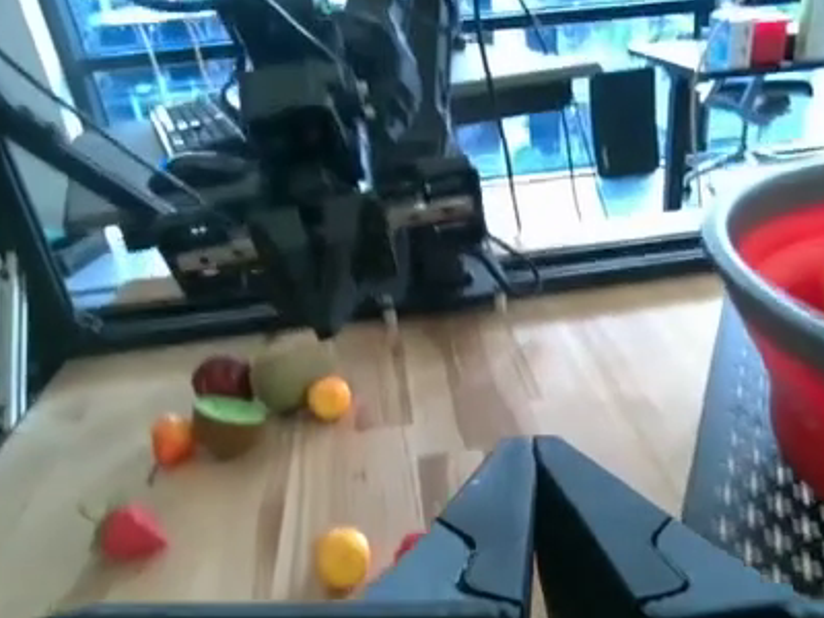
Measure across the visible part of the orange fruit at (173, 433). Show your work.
Physical size ≈ 3.6 cm
Opposite edges: (173, 415), (173, 466)
Size in the image = 466 − 415 = 51 px
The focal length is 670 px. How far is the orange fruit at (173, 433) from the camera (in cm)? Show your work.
Distance from the camera = focal length × physical size ÷ size in the image = 670 × 3.6 ÷ 51 = 47.3 cm
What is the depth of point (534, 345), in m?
0.585
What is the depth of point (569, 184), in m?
3.533
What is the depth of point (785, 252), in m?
0.244
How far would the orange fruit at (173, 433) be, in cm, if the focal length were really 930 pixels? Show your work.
Distance from the camera = focal length × physical size ÷ size in the image = 930 × 3.6 ÷ 51 = 65.6 cm
